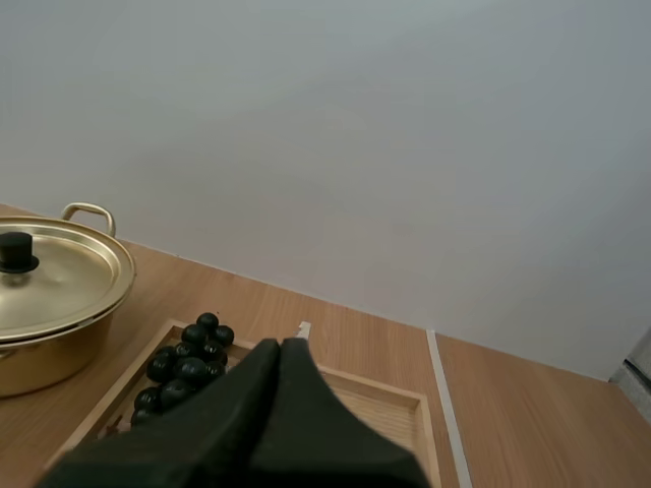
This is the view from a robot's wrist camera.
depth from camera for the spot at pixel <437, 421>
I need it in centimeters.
~38.7cm
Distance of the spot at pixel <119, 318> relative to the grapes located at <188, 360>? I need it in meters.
~0.154m
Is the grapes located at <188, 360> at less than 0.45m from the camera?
yep
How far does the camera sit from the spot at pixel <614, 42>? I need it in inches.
~14.8in
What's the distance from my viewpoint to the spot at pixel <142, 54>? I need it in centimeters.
~42.3cm
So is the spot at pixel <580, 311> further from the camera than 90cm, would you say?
nope
